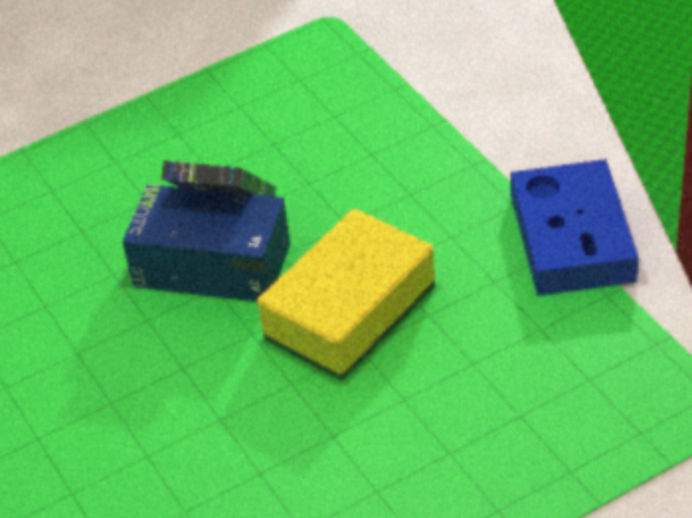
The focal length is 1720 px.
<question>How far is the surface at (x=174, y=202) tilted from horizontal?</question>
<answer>About 0°</answer>
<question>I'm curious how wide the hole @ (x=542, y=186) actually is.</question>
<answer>About 0.02 m</answer>
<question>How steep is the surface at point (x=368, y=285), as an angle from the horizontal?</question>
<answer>About 0°</answer>
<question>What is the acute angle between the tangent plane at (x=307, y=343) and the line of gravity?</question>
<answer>About 0°</answer>
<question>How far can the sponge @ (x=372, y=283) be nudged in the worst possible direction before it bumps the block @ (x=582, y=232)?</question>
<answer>About 0.06 m</answer>
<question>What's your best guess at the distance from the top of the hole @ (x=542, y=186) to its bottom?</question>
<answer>About 0.01 m</answer>
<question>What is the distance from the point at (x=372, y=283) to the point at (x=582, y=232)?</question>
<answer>About 0.15 m</answer>
